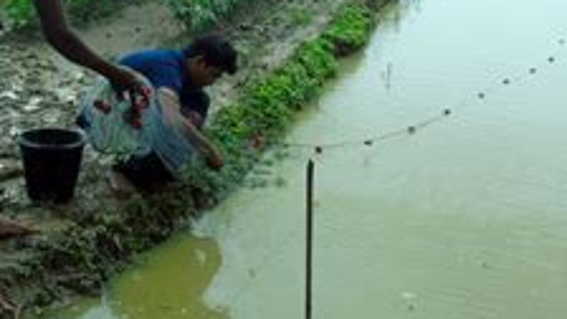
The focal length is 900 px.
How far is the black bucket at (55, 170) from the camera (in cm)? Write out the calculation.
Edge pixels: (51, 127), (51, 204)
Actual size ~ 33.3 cm
Size in pixels = 204 - 127 = 77 px
Depth = focal length * actual size / size in pixels = 900 * 33.3 / 77 = 389.2 cm
